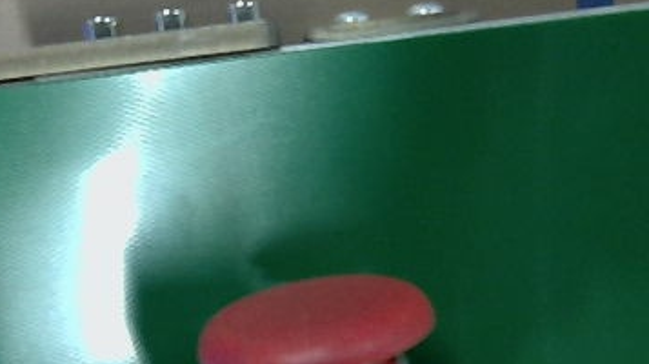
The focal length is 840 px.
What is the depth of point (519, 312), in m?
0.17
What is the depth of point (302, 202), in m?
0.17
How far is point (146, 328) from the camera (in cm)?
17.3
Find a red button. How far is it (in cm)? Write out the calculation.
Location: (333, 326)
Opposite edges: (198, 346), (432, 311)
Apparent size = √((432 − 198)² + (346 − 311)²) = 237 px
True size ≈ 4.2 cm
Distance = focal length × true size / apparent size = 840 × 4.2 / 237 = 14.9 cm
